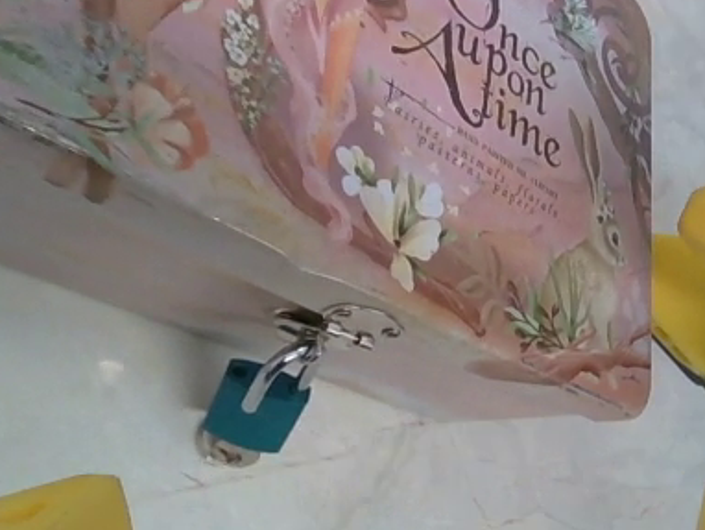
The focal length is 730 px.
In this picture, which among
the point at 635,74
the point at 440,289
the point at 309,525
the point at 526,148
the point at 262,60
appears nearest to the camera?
the point at 262,60

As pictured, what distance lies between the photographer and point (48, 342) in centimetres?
20.3

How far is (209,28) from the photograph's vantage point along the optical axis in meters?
0.151

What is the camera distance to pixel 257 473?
23.7cm

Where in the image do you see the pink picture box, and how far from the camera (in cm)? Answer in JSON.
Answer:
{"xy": [288, 36], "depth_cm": 16.4}

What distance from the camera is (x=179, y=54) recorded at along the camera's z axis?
5.72 inches

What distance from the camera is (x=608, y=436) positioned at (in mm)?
371

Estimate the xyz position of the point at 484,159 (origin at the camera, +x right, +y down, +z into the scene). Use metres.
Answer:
(0.037, -0.030, 0.202)

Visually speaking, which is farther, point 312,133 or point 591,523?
point 591,523

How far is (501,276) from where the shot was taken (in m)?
0.197

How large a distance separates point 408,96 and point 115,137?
0.081m

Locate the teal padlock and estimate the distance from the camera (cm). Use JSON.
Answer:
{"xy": [259, 410], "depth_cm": 20.7}

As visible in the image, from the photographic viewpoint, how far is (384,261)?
170mm

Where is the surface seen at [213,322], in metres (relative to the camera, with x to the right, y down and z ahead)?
(-0.040, 0.016, 0.214)

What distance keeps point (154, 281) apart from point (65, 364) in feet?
0.133

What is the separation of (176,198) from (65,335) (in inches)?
3.44

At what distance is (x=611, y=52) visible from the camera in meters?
0.267

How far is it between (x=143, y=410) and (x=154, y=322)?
2.6 centimetres

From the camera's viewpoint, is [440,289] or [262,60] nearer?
[262,60]
